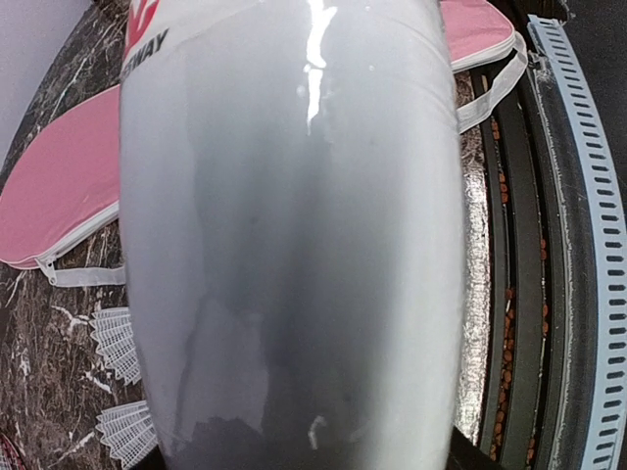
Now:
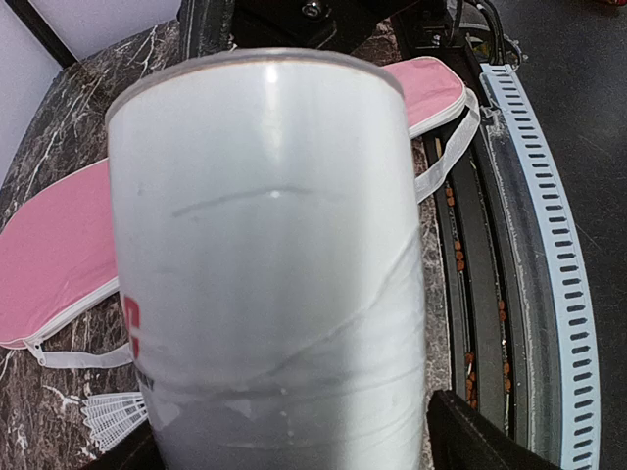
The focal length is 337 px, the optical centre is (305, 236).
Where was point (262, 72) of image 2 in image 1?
out of view
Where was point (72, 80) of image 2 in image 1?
[105, 11]
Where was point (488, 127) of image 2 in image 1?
[535, 71]
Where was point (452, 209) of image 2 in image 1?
[497, 142]
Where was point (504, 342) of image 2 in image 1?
[543, 282]
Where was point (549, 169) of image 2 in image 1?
[593, 120]
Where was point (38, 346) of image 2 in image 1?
[51, 264]
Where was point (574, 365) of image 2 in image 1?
[610, 317]
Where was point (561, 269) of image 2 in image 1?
[602, 217]
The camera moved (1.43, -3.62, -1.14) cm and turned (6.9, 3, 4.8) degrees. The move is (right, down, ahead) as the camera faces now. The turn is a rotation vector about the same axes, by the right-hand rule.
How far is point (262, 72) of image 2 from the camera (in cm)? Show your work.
Match in image 1: out of view, so can't triangulate
Depth by eye ≈ 4.9 cm
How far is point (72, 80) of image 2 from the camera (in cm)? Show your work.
Match in image 1: (105, 11)
Lens distortion: too large to triangulate
Depth by eye ≈ 52.1 cm
